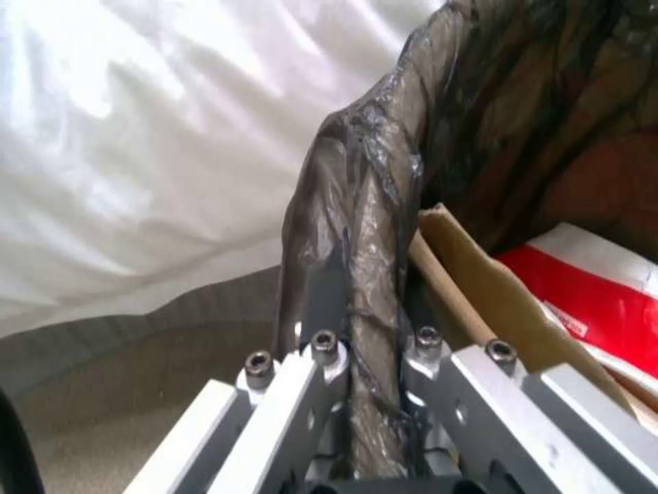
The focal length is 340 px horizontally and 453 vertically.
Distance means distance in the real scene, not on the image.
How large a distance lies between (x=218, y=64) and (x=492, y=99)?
0.193m

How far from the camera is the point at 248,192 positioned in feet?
0.958

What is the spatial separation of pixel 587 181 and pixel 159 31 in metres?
0.301

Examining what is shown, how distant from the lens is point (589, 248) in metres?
0.230

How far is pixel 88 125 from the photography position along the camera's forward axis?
0.828ft

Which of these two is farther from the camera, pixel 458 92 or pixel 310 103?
pixel 310 103

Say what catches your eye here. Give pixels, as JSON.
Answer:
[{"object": "red-and-white packet", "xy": [596, 288]}, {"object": "brown paper bag", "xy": [493, 288]}]

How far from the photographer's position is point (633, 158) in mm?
188

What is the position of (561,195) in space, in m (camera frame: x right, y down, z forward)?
(0.154, -0.027, 0.218)

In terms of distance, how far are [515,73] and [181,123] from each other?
0.227m

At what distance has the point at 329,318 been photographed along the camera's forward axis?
10.6 centimetres

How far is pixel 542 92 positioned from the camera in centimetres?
16.5

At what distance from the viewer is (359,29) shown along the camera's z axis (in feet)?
0.825

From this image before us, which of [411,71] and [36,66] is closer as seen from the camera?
[411,71]

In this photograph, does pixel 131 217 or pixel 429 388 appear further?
pixel 131 217

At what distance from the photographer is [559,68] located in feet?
0.518

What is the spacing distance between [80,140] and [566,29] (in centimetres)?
31.6

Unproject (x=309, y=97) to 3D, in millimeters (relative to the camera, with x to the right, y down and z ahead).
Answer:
(-15, -90, 266)
